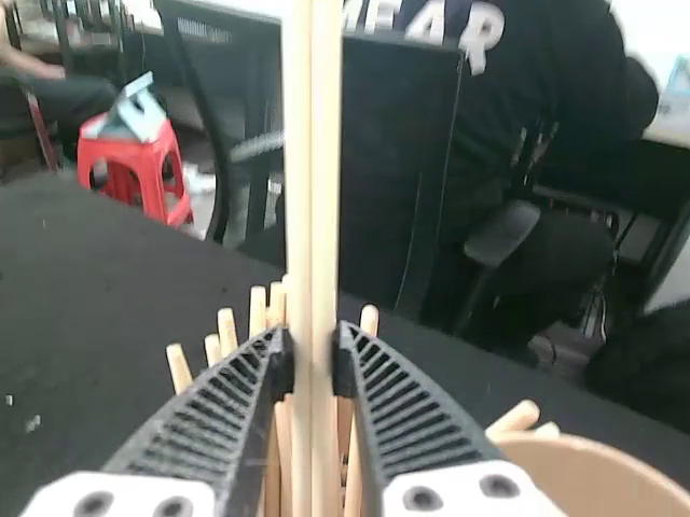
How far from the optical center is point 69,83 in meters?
1.31

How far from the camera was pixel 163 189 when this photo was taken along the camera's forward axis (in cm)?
140.5

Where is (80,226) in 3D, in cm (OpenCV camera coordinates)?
(-26.8, -2.6, 51.0)

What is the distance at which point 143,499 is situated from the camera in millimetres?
72

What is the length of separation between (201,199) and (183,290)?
3.817 ft

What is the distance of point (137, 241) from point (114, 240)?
2.2cm

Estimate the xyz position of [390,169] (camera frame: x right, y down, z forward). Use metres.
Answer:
(0.063, -0.100, 0.597)

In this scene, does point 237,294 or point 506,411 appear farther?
point 237,294

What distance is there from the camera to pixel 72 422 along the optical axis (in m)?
0.32

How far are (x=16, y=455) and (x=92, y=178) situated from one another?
1.15 meters

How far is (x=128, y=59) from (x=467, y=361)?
1505 millimetres

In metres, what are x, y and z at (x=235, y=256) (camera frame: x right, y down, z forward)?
(-0.102, 0.005, 0.482)

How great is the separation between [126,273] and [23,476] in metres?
0.20

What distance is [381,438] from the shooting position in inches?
3.51

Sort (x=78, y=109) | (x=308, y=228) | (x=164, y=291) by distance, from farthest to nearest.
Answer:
1. (x=78, y=109)
2. (x=164, y=291)
3. (x=308, y=228)

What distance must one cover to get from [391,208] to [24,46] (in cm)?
132.6

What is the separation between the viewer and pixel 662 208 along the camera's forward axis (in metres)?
1.20

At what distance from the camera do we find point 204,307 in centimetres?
41.9

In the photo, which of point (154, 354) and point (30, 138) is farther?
point (30, 138)

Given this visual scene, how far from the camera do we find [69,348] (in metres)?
0.37

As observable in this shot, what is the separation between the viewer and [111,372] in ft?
1.17

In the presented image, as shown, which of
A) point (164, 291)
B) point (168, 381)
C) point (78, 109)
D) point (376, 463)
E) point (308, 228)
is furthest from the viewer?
point (78, 109)
